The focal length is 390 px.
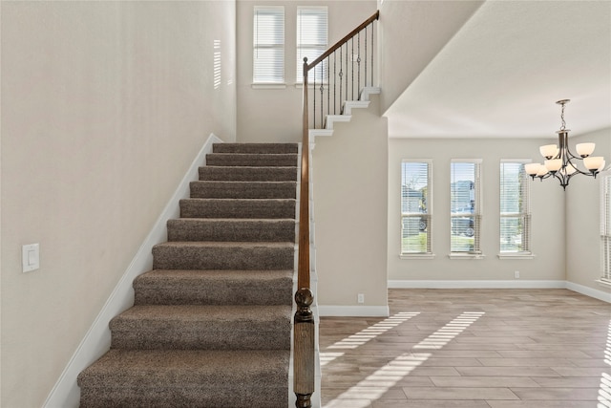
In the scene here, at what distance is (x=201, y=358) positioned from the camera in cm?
215

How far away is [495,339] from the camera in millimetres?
4312

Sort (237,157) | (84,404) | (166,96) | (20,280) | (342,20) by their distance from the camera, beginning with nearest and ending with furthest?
(20,280), (84,404), (166,96), (237,157), (342,20)

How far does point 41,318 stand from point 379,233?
4059mm

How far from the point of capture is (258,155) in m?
4.56

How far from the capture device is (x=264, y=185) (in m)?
3.92

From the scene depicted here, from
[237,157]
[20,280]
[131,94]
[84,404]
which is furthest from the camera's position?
[237,157]

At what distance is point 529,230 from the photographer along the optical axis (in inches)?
275

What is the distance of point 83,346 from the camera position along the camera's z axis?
6.88ft

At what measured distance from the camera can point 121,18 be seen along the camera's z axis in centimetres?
251

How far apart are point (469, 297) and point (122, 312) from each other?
5.47 m

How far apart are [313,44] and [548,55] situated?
397 cm

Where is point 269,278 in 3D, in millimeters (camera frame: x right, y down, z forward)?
(-241, 501, 2607)

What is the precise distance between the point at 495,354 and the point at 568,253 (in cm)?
416

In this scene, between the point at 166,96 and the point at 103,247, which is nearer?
the point at 103,247

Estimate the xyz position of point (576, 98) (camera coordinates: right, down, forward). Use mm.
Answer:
(2934, -1138, 4203)

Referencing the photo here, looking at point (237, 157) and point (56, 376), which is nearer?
point (56, 376)

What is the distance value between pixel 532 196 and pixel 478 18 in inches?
219

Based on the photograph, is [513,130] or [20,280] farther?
[513,130]

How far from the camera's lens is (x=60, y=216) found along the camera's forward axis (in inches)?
74.6

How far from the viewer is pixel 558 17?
236 cm

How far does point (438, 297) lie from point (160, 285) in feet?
16.1

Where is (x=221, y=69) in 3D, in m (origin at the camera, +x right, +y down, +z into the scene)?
(-1.15, -1.84, 5.29)
